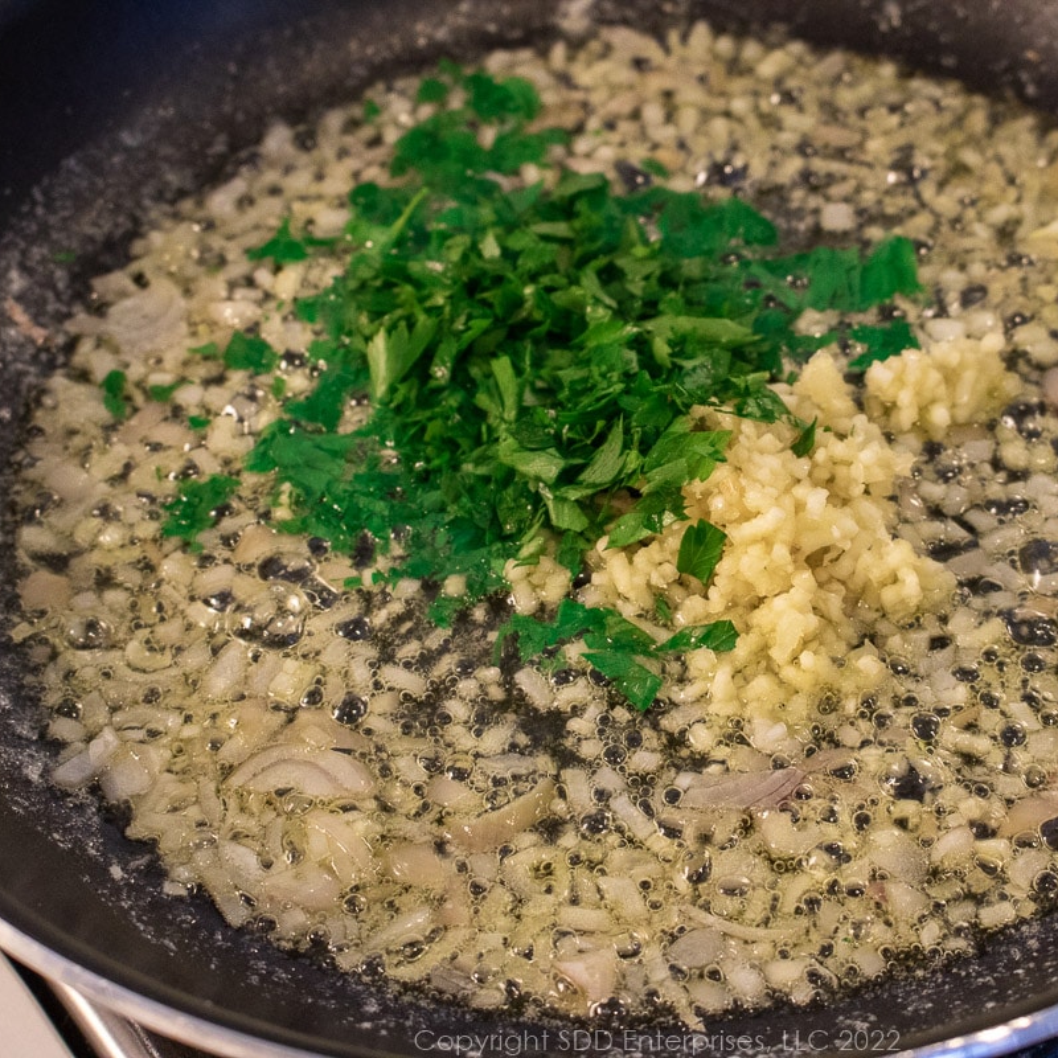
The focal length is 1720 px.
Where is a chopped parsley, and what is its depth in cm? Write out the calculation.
Location: (532, 368)
Edge pixels: (171, 508), (913, 254)
Span in the image = √((913 - 171)² + (508 - 254)²) = 784 px
Physical span ≈ 13.8 cm
Distance from the camera = focal length · physical span / span in the image = 1720 · 13.8 / 784 = 30.3 cm
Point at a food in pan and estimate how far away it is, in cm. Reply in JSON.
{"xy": [660, 521], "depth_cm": 27.8}
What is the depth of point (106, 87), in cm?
33.9
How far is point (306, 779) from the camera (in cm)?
27.0
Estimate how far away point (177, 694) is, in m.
0.281
